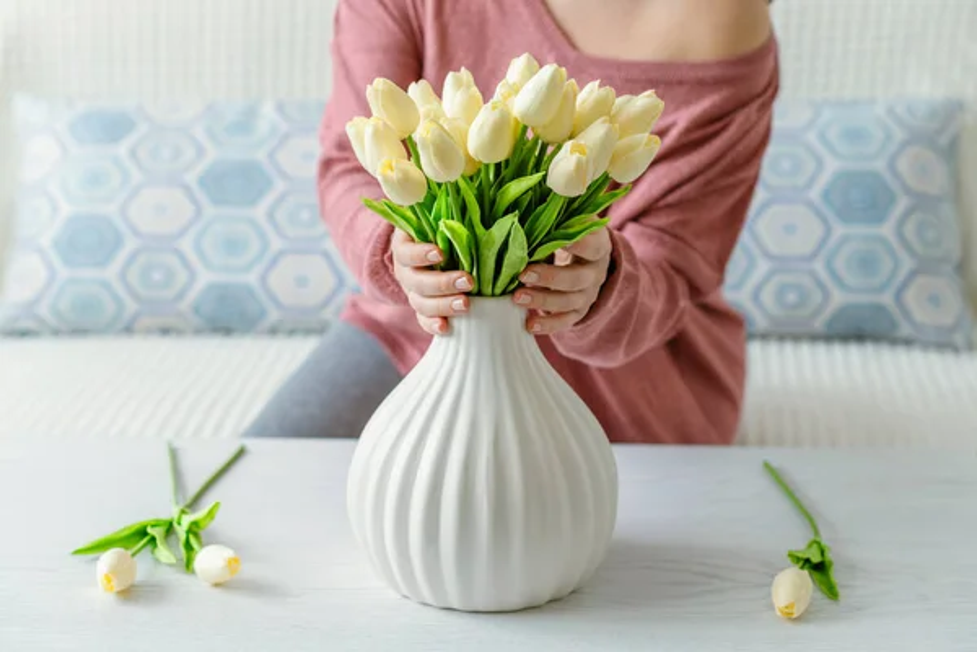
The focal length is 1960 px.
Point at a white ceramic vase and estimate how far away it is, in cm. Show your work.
Location: (484, 473)
Opposite edges: (481, 610), (484, 300)
Apparent size = √((484 - 481)² + (610 - 300)²) = 310 px
Physical size ≈ 23.2 cm
Distance = focal length · physical size / apparent size = 1960 · 23.2 / 310 = 146.7 cm
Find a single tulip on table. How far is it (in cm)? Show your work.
Location: (158, 535)
Opposite edges: (96, 577), (243, 453)
Apparent size = √((243 - 96)² + (577 - 453)²) = 192 px
Physical size ≈ 15.5 cm
Distance = focal length · physical size / apparent size = 1960 · 15.5 / 192 = 158.2 cm
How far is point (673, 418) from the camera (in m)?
2.089
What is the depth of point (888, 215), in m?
2.751
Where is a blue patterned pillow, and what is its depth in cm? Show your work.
Location: (855, 225)
Opposite edges: (829, 336), (891, 101)
Apparent size = √((891 - 829)² + (336 - 101)²) = 243 px
Physical size ≈ 34.1 cm
Distance = focal length · physical size / apparent size = 1960 · 34.1 / 243 = 275.0 cm
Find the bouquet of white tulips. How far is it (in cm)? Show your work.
Location: (503, 165)
Opposite edges: (373, 175), (657, 149)
Apparent size = √((657 - 373)² + (175 - 149)²) = 285 px
Physical size ≈ 20.9 cm
Distance = focal length · physical size / apparent size = 1960 · 20.9 / 285 = 143.7 cm
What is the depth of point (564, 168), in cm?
139.7
